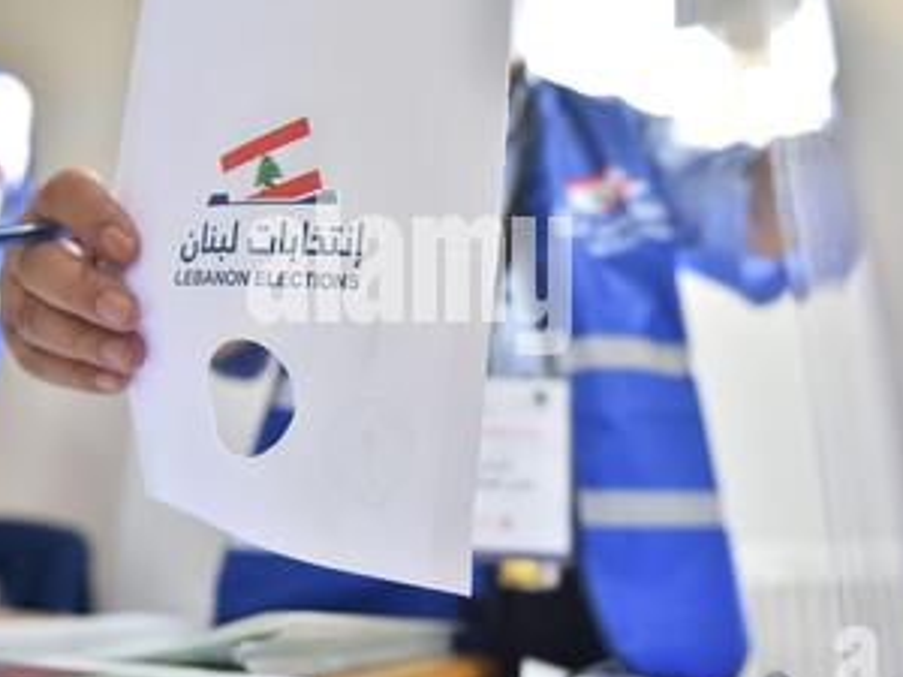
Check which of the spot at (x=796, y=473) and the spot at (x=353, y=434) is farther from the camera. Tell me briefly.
My answer is the spot at (x=796, y=473).
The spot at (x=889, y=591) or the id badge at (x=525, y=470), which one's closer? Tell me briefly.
It looks like the spot at (x=889, y=591) is nearer.
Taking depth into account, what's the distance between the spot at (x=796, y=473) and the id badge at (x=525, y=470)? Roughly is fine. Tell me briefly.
It comes to 190 millimetres.
